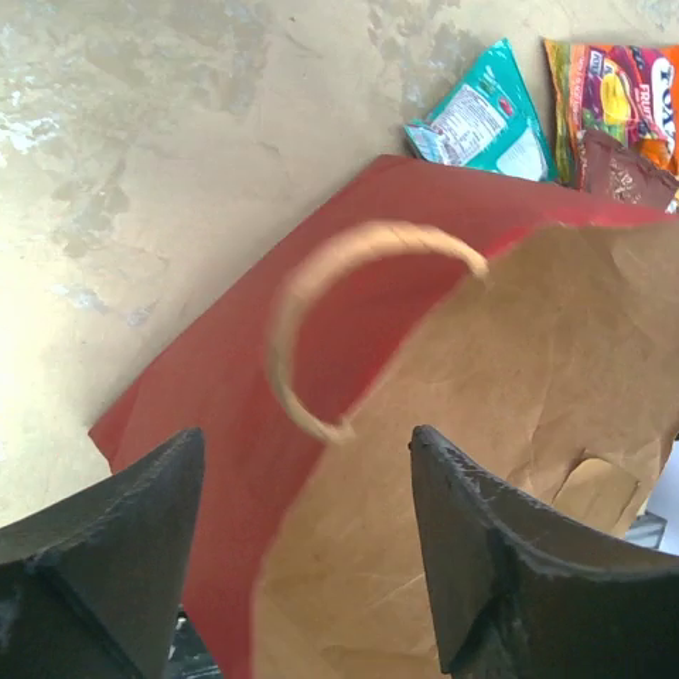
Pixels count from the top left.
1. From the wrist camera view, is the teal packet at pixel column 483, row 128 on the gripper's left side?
no
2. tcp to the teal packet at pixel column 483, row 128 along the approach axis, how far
36.9 cm
